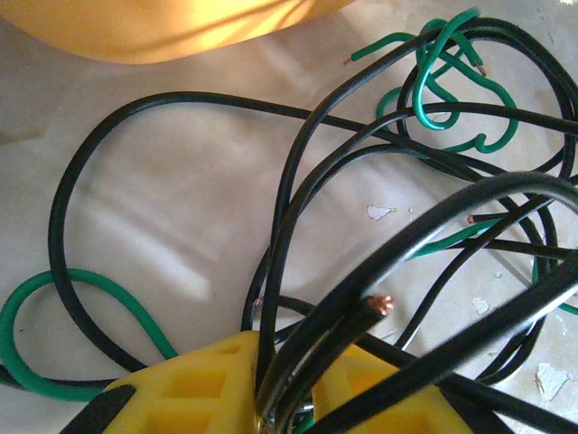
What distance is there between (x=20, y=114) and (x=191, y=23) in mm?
51

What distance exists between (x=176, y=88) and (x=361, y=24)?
8.3 centimetres

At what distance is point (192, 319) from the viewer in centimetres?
9.6

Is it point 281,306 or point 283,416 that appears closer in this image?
point 283,416

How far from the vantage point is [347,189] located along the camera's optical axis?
4.85 inches

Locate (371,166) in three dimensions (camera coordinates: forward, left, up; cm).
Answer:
(12.9, -3.2, 1.9)

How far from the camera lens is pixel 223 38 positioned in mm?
106

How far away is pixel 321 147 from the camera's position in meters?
0.12

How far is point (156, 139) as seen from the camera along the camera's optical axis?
0.10m

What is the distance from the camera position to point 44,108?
0.10m

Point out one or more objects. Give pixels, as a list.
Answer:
- green cable (419, 94)

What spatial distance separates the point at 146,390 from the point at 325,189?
8.0cm

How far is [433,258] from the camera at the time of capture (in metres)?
0.13

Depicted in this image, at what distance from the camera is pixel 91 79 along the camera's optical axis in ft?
0.33

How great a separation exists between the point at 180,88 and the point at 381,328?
0.327 ft

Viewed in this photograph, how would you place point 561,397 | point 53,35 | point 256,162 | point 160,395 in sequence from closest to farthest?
1. point 160,395
2. point 53,35
3. point 256,162
4. point 561,397

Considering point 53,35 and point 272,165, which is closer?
point 53,35

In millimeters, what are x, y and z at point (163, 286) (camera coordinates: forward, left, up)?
(95, 32, -18)
